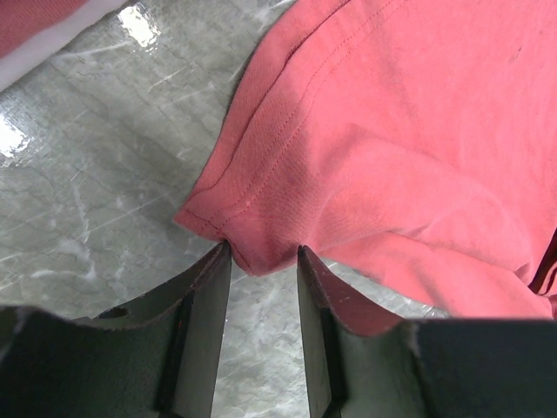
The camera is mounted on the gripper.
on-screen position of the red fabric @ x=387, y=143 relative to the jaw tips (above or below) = Above.
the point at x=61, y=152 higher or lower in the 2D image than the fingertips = Higher.
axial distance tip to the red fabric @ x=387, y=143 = 7.8 centimeters.
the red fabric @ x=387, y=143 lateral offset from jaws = 7.0 centimeters to the right.
